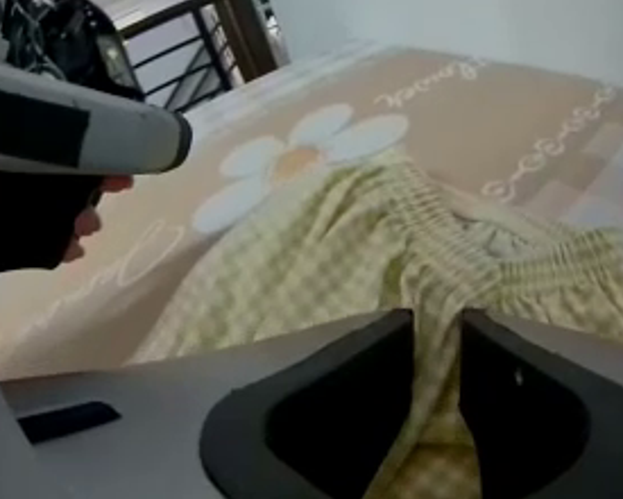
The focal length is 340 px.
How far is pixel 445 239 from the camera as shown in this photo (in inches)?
5.31

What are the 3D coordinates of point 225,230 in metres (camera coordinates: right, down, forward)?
(-0.058, -0.012, 0.244)

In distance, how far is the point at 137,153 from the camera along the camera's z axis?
122 mm

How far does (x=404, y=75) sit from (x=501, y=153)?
0.193 meters

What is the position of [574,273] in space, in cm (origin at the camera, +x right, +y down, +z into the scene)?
(9.7, 1.5, 10.7)

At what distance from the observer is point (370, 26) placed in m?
0.464

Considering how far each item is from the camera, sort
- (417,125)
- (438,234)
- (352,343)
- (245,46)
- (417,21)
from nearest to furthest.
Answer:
1. (352,343)
2. (438,234)
3. (417,125)
4. (417,21)
5. (245,46)

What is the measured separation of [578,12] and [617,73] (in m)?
0.059

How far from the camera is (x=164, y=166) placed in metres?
0.131

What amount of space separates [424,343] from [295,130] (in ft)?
0.836

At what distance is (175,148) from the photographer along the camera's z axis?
0.132 m

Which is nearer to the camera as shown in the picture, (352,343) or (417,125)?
(352,343)

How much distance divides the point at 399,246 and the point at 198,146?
33.0 cm

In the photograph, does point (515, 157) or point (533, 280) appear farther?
point (515, 157)

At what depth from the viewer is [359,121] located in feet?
0.929

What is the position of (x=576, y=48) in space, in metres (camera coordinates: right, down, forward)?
(0.204, -0.152, 0.182)

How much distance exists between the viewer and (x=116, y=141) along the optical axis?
117 millimetres

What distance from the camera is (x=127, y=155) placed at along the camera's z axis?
0.121 m

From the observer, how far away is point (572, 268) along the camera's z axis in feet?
0.356

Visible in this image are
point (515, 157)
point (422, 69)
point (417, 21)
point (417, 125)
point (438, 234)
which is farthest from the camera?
point (417, 21)

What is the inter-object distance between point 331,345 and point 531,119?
0.657 ft

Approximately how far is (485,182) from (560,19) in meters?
0.173

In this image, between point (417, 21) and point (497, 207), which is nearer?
point (497, 207)
